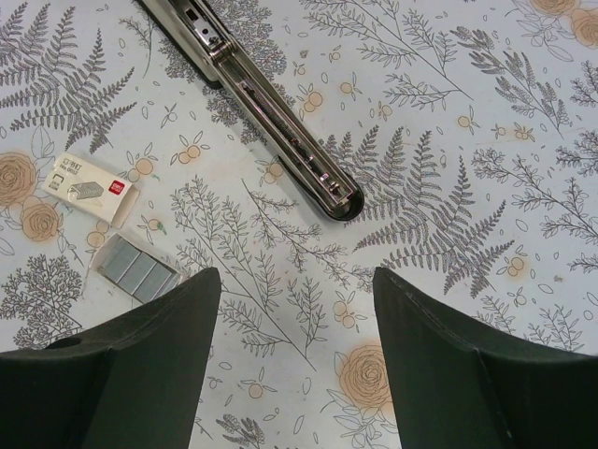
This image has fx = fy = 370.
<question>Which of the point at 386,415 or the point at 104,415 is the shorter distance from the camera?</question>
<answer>Looking at the point at 386,415 and the point at 104,415, what sits nearer the lens is the point at 104,415.</answer>
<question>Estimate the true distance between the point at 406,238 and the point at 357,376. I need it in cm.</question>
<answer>The point at 406,238 and the point at 357,376 sit about 9.7 cm from each other.</answer>
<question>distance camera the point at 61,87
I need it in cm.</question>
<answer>The point at 61,87 is at a depth of 27.1 cm.</answer>
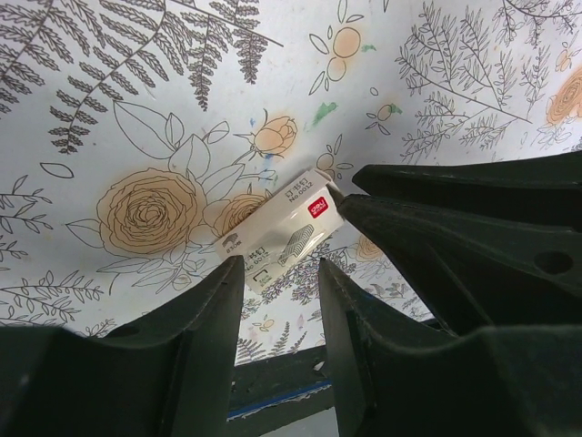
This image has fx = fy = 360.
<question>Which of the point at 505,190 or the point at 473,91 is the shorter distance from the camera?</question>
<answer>Looking at the point at 505,190 and the point at 473,91, what sits nearer the lens is the point at 505,190.</answer>
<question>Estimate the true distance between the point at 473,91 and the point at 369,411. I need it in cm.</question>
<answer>The point at 473,91 and the point at 369,411 sit about 18.5 cm from each other.</answer>
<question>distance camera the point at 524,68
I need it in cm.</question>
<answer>The point at 524,68 is at a depth of 20.2 cm.</answer>
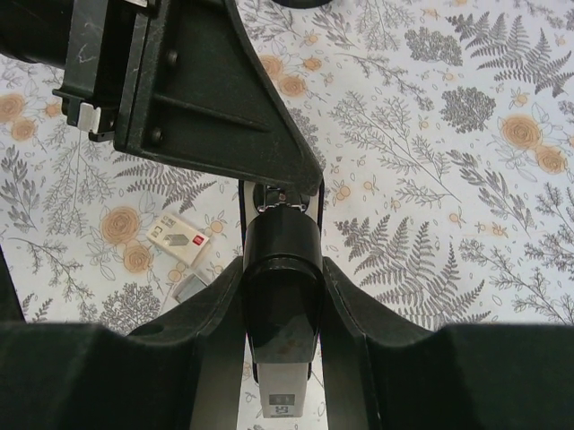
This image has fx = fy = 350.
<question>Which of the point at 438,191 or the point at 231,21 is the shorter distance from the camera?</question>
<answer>Looking at the point at 438,191 and the point at 231,21, what sits nearer the lens is the point at 231,21.</answer>
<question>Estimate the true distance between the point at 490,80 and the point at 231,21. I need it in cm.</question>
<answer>The point at 490,80 and the point at 231,21 sit about 37.0 cm from each other.</answer>
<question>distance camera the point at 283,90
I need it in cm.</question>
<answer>The point at 283,90 is at a depth of 39.8 cm.</answer>
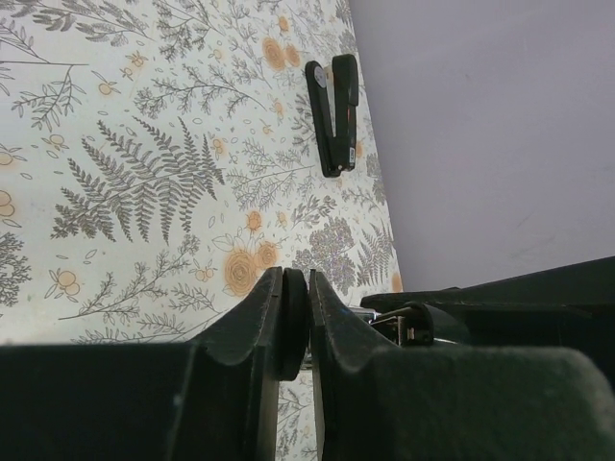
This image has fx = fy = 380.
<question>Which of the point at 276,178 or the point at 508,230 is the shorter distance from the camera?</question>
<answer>Looking at the point at 276,178 and the point at 508,230, what sits nearer the lens is the point at 276,178.</answer>
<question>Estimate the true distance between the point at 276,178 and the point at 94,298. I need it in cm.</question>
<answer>The point at 276,178 and the point at 94,298 sit about 22.9 cm from each other.</answer>
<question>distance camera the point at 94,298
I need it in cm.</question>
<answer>The point at 94,298 is at a depth of 25.0 cm.</answer>
